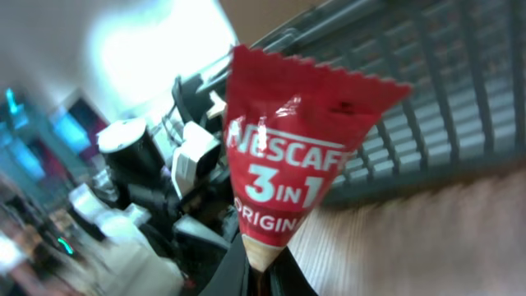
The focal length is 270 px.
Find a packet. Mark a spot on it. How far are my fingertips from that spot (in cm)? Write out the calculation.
Where the fingertips would meet: at (260, 245), depth ≈ 9.5 cm
Packet: at (306, 108), depth ≈ 5.7 cm
Ahead = object depth − fingertip depth = 5.7 − 9.5 = -3.8 cm
Right of the fingertips ≈ 1.0 cm
Down from the fingertips ≈ -4.3 cm
Total distance = √(ahead² + right² + down²) = √((-3.8)² + 1.0² + (-4.3)²) = 5.8 cm
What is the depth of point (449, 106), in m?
0.31
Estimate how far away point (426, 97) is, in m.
0.31
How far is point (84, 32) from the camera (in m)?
3.01
